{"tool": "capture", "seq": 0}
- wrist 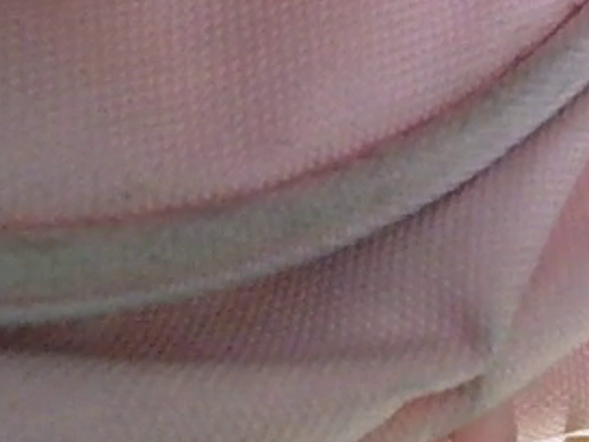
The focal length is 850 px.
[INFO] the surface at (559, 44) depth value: 7.7 centimeters.
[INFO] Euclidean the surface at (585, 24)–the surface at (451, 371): 3.5 centimeters.
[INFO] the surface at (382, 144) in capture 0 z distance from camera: 7.3 centimeters.
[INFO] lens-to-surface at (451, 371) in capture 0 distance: 7.5 centimeters.
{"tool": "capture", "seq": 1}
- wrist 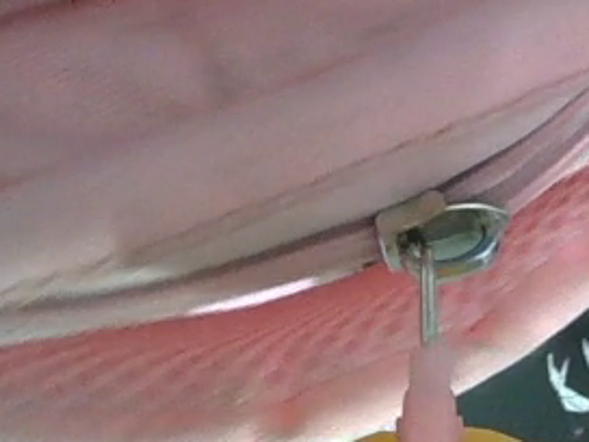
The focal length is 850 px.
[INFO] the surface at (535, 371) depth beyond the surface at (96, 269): 10.3 centimeters.
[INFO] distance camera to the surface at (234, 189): 13.0 centimeters.
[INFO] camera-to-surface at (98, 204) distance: 13.2 centimeters.
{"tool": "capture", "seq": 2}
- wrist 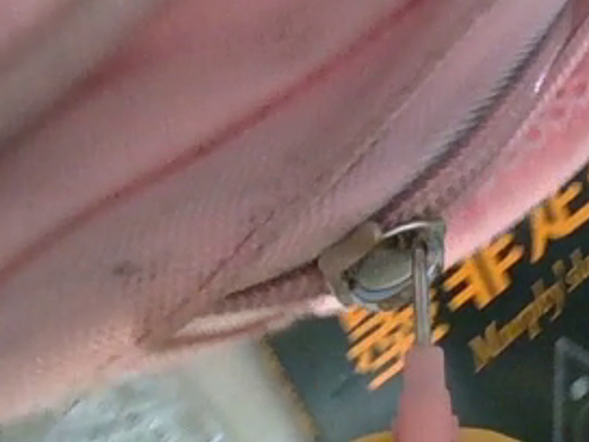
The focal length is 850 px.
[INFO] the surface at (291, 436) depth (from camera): 21.9 centimeters.
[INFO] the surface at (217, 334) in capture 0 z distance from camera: 7.2 centimeters.
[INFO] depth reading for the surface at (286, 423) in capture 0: 7.0 centimeters.
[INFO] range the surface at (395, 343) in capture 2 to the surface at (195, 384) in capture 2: 4.9 centimeters.
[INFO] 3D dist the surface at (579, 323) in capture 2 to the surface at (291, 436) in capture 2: 8.9 centimeters.
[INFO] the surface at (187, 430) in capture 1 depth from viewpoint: 14.5 centimeters.
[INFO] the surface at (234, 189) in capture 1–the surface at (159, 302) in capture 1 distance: 2.3 centimeters.
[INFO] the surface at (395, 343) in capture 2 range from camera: 21.5 centimeters.
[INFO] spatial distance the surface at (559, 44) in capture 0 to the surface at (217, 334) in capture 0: 4.1 centimeters.
